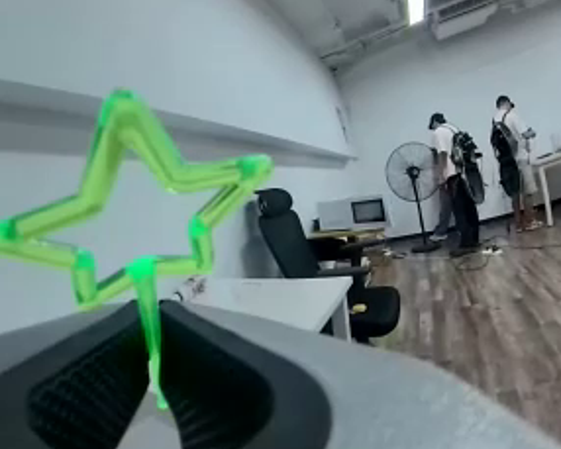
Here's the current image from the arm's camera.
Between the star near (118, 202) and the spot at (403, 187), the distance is 423 centimetres.
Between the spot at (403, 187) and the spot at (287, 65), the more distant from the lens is the spot at (403, 187).
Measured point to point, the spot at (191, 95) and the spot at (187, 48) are 29 centimetres apart.
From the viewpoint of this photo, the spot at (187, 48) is 123 centimetres away.
